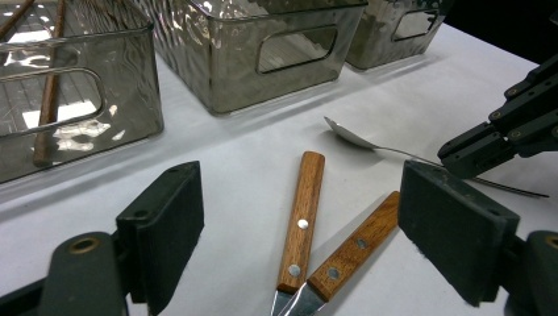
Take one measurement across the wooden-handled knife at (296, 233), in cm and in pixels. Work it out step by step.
True size ~ 1.4 cm
Edge pixels: (287, 232), (311, 237)
Apparent size = sqrt((311 - 287)**2 + (237 - 232)**2) = 25 px
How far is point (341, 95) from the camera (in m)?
0.282
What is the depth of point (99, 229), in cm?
15.0
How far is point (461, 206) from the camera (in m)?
0.070
